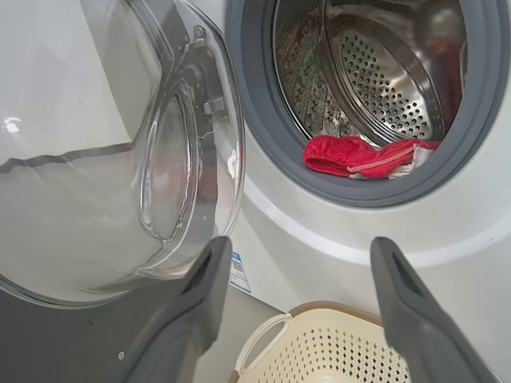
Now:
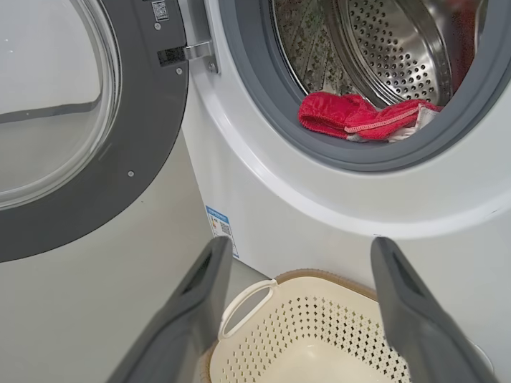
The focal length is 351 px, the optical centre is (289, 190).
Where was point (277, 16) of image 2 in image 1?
[279, 68]
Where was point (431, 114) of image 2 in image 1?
[425, 153]
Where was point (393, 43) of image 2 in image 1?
[385, 84]
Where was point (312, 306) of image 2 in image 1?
[326, 338]
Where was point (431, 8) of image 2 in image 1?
[417, 53]
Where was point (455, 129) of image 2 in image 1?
[449, 166]
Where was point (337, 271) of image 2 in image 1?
[348, 302]
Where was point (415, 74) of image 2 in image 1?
[407, 111]
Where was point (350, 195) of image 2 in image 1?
[357, 228]
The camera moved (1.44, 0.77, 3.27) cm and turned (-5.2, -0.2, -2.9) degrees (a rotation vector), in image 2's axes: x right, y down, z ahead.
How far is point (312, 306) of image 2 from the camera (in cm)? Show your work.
Same point in image 1: (326, 338)
Lens distortion: small
With the camera's turn undone = (326, 338) rotated by (5.2, 0.2, 2.9) degrees = (319, 303)
Parallax in x = 319 − 312 = 7 px, too small to triangulate
Depth ≈ 51.6 cm
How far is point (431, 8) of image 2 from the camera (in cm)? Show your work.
Same point in image 1: (417, 53)
Lens distortion: small
With the camera's turn undone = (417, 53) rotated by (5.2, 0.2, 2.9) degrees = (431, 22)
Parallax in y = 22 − 8 = 14 px
Pixels from centre = 22 − 190 = -168 px
Depth = (focal length × move down − pixels from centre × move ahead) ÷ parallax = (351 × 0.77 − (-168) × 3.27) ÷ 14 = (270.27 − (-549.36)) ÷ 14 = 819.63 ÷ 14 = 58.5 cm
